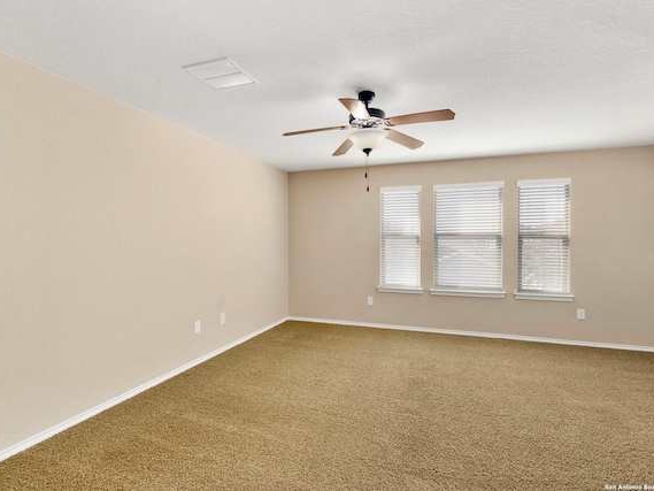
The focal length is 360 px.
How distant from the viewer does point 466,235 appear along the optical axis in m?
4.94

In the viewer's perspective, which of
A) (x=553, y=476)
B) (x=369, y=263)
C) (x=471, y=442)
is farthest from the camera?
(x=369, y=263)

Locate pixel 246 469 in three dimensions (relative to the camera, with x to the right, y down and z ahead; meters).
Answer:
(-0.47, 1.31, 2.09)

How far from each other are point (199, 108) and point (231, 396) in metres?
2.48

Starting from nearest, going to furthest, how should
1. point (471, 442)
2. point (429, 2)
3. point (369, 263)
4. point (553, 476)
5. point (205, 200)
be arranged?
1. point (429, 2)
2. point (553, 476)
3. point (471, 442)
4. point (205, 200)
5. point (369, 263)

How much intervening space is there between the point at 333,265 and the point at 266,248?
1.11 m

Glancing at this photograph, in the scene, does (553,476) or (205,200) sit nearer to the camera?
(553,476)

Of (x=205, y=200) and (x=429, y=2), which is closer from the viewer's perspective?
(x=429, y=2)

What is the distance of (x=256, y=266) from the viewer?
5003 millimetres

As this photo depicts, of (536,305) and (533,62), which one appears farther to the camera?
(536,305)

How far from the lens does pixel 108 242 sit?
292 centimetres

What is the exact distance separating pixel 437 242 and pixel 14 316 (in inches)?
180

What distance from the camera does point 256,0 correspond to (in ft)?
5.47

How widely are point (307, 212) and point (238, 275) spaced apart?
169cm

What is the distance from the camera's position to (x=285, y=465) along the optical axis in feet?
6.98

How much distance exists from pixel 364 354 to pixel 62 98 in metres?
3.63

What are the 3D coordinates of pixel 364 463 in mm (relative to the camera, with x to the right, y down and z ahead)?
(231, 1313, 2130)

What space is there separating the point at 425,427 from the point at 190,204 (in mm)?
3035

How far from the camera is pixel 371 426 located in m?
2.56

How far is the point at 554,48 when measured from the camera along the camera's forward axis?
2.05 m

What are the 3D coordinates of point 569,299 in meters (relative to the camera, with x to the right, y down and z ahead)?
(3.09, 0.69, 4.43)

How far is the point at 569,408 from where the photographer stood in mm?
2772

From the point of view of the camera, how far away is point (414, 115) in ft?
7.78
